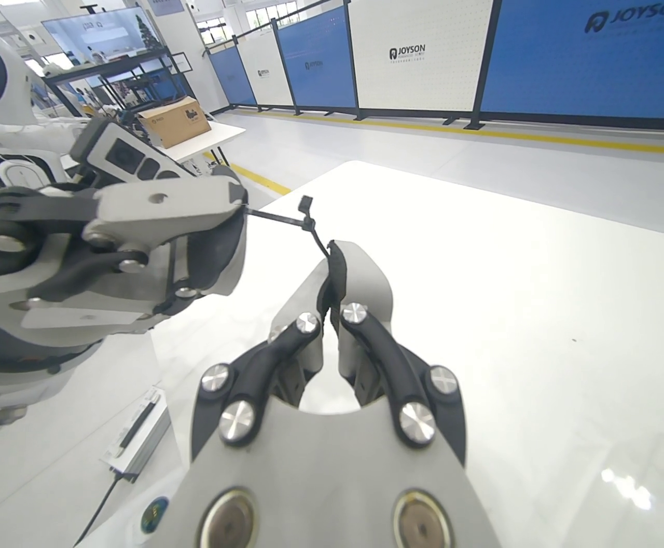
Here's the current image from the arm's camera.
Determine whether the point at 436,224 is located at a distance greater than 19 centimetres from the camera. Reply YES or NO.
YES

Which is at less depth: the point at 583,118 or the point at 470,339? Reply in plain English.
the point at 470,339

Work out how far the point at 217,327 is from the point at 583,118. Use cm. Reply in plain English.
That's roughly 251 centimetres.

Checking: how far is the point at 217,327 from my camera right now in cm? Reply in plain English.
I'd estimate 33 centimetres.

Which one is closer up, the point at 206,457 or the point at 119,17? Reply in plain English.
The point at 206,457 is closer.

The point at 433,118 — depth in cm? Reply in plain English.
The camera is 234 centimetres from the point at 433,118.

I need the actual distance from the point at 206,457 to the point at 470,339, not the on-screen one. Use cm. Reply in plain English.
27 centimetres

